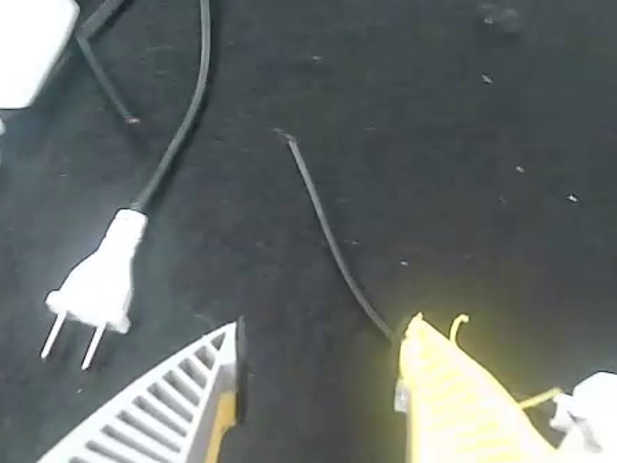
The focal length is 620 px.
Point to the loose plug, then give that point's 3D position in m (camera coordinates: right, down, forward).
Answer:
[90,296], at (-0.067, 0.020, 0.191)

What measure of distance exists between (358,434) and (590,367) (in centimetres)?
8.5

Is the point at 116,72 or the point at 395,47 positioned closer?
the point at 116,72

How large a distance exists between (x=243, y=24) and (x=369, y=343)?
0.15 metres

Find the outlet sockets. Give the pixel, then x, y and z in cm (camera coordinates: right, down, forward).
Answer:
(0,15), at (-10.6, -7.4, 21.9)

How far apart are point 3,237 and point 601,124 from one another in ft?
0.78

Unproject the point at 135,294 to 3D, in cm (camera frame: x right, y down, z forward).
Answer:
(-5.7, 2.1, 20.6)

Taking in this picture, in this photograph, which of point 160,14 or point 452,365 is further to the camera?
point 160,14

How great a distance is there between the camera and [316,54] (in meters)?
0.27

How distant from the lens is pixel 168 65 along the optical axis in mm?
254

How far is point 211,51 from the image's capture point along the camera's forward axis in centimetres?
26.1

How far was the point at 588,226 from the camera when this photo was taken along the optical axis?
0.24 metres

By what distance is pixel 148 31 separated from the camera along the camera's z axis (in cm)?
26.1

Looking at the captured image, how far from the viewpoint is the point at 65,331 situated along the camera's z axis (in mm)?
197

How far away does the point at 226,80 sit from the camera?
10.02 inches

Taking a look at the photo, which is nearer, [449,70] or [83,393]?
[83,393]

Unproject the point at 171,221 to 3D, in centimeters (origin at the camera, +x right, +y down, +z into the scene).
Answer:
(-4.8, -0.4, 22.1)

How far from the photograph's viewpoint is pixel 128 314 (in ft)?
0.66

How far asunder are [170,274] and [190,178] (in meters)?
0.04
